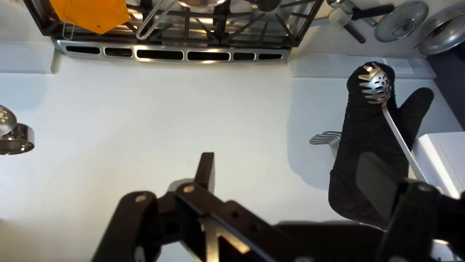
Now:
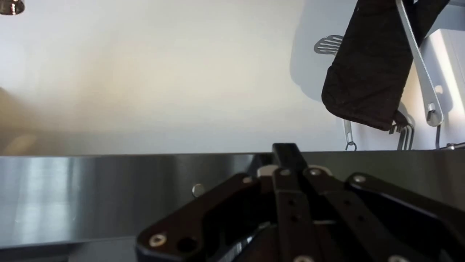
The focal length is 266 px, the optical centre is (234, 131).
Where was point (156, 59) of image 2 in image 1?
[159, 167]
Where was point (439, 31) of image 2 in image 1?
[426, 136]
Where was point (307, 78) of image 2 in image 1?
[306, 167]
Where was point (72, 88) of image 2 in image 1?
[74, 208]
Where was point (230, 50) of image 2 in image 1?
[229, 148]
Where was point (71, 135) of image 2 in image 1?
[73, 261]
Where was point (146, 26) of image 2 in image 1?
[147, 135]
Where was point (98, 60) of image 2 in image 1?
[102, 175]
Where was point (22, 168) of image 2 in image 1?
out of view
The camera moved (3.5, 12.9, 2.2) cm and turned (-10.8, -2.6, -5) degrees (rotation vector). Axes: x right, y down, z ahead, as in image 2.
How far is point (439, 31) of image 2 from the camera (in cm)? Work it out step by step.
In image 1: (426, 136)
Lens distortion: small
With the camera's turn undone = (426, 136) rotated by (10.8, 2.6, 5) degrees = (448, 103)
Shift in y = 103 − 31 = 72 px
Pixels from centre = 103 − 131 = -28 px
Depth = (focal length × move down − pixels from centre × move ahead) ÷ shift = (266 × 12.9 − (-28) × 2.2) ÷ 72 = (3431.4 − (-61.6)) ÷ 72 = 3493 ÷ 72 = 48.5 cm
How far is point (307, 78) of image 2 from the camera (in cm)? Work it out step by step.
In image 1: (306, 167)
Lens distortion: small
With the camera's turn undone = (306, 167) rotated by (10.8, 2.6, 5) degrees = (317, 124)
Shift in y = 124 − 78 = 46 px
Pixels from centre = 124 − 131 = -7 px
Depth = (focal length × move down − pixels from centre × move ahead) ÷ shift = (266 × 12.9 − (-7) × 2.2) ÷ 46 = (3431.4 − (-15.4)) ÷ 46 = 3446.8 ÷ 46 = 74.9 cm
